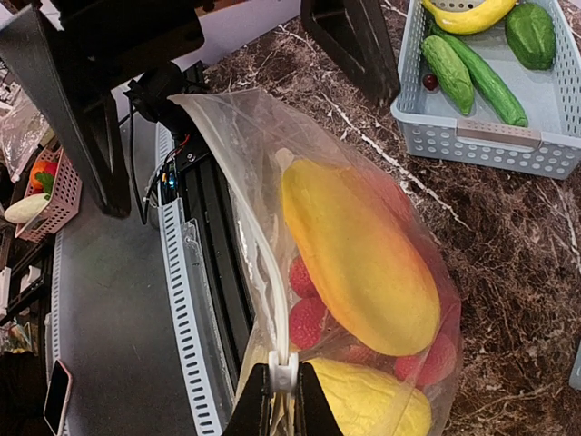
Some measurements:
The nearer to the camera, of the surface at x=522, y=171 and the surface at x=88, y=242, is the surface at x=522, y=171.
The nearer to the camera, of the surface at x=399, y=236 and the surface at x=174, y=391, is the surface at x=399, y=236.
The nearer to the camera, of the surface at x=115, y=293 and the surface at x=369, y=264, is the surface at x=369, y=264.
The camera sees the surface at x=368, y=16 at a depth of 8.0 centimeters.
Taking depth into account, the surface at x=522, y=171 and the surface at x=368, y=16 are 29.1 centimeters apart.
distance from the surface at x=88, y=242 to the surface at x=174, y=391 is roughly 36.6 centimeters
